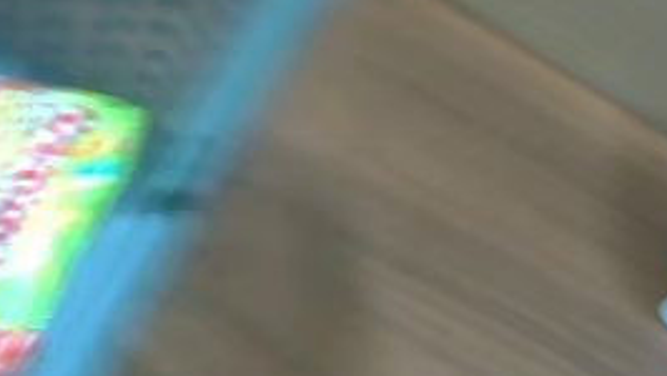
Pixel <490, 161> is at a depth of 63.2 centimeters.
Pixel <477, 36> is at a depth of 68.6 centimeters.
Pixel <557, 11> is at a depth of 65.3 centimeters.
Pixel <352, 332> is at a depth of 54.1 centimeters.
